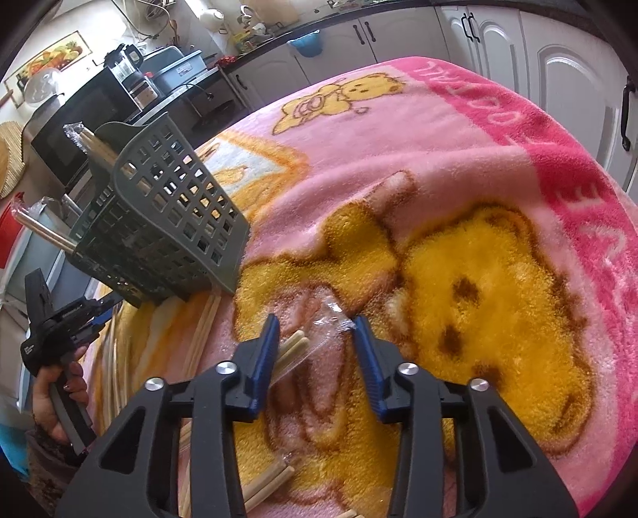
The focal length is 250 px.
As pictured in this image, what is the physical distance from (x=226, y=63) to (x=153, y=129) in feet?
4.85

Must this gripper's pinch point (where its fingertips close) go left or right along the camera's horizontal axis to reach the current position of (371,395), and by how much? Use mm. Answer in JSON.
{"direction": "right", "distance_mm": 18}

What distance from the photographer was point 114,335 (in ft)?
0.75

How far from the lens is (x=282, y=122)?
0.33m

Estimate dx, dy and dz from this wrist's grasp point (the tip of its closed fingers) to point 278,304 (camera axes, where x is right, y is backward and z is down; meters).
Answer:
(-0.024, -0.017, -0.011)

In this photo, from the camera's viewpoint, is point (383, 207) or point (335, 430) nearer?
point (335, 430)

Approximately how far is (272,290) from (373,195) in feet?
0.29

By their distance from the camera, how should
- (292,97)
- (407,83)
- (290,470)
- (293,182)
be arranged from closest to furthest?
(290,470) < (293,182) < (407,83) < (292,97)

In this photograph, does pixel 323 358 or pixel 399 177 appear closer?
pixel 323 358

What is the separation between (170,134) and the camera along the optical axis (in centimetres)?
12.6

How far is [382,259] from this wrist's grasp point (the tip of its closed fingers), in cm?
5.2

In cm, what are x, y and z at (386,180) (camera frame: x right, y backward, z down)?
(4.6, -14.9, -5.3)

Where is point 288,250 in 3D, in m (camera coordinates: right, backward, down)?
(-0.019, -0.164, -0.008)

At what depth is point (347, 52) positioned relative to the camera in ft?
3.04

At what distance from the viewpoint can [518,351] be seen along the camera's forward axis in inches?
2.99

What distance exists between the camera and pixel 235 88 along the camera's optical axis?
1.17 m

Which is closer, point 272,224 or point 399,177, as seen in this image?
point 399,177

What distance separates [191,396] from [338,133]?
259mm

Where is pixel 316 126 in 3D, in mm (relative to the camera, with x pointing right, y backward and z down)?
(-1, -270, -168)

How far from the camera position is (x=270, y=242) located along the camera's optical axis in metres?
0.18

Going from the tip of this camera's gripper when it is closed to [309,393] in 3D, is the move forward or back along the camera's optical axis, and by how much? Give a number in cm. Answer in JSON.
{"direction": "back", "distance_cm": 2.0}

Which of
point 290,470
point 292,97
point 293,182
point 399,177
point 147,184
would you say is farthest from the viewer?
point 292,97

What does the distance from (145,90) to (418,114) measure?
3.780 feet

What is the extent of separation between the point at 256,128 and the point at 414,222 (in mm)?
353

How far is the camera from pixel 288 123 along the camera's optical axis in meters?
0.32

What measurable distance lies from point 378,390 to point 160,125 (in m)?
0.18

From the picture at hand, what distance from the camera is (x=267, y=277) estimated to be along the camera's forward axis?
0.527 ft
